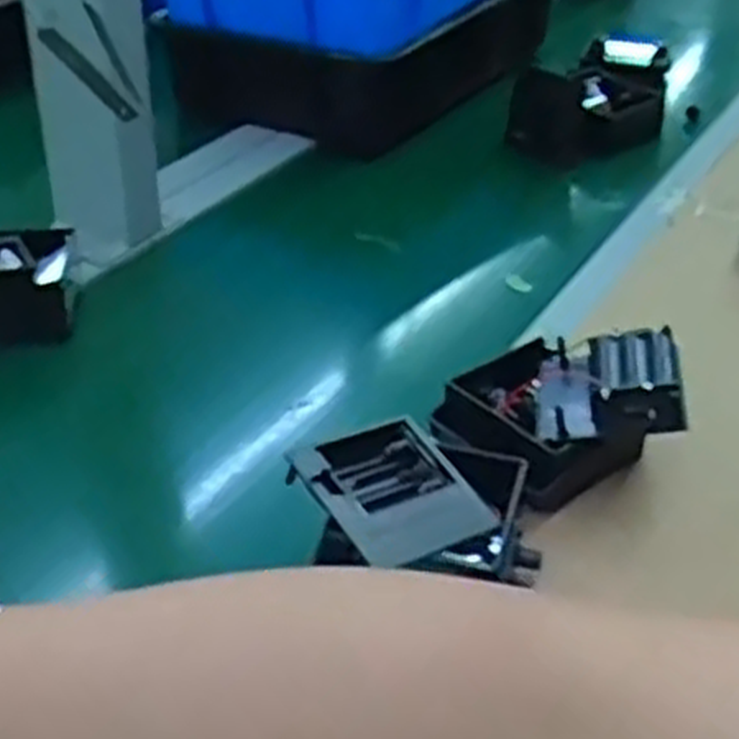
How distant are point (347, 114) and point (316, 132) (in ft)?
0.149

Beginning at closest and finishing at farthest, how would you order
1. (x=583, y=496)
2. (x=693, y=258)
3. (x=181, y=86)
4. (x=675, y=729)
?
(x=675, y=729) < (x=583, y=496) < (x=693, y=258) < (x=181, y=86)

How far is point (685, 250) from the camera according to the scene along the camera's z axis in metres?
0.888

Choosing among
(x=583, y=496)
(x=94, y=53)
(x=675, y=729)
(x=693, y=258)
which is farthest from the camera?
(x=693, y=258)

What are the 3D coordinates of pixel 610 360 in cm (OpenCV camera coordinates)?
(13.3, -0.5, 63.3)

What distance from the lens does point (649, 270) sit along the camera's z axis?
0.907 meters

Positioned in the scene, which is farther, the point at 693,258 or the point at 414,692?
the point at 693,258

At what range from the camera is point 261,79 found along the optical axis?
3.448ft

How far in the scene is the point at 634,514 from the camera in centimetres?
63.5

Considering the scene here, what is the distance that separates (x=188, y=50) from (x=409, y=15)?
0.217 metres

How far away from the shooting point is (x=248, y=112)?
1083mm

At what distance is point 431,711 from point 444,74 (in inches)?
30.84

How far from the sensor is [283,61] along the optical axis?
40.37 inches

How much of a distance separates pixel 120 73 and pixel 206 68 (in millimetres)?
287

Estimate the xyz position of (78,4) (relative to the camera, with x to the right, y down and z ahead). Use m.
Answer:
(-0.207, -0.260, 0.788)

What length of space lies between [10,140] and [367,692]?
111.9 cm

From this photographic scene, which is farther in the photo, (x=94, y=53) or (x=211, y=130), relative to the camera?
(x=211, y=130)

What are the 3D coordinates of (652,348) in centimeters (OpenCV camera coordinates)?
(15.5, -1.1, 62.6)

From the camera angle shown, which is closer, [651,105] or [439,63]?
[439,63]

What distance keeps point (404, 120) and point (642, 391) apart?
1.656ft

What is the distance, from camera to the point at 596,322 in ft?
3.078

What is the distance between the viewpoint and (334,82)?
1.013 m

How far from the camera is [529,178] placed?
1.030 m
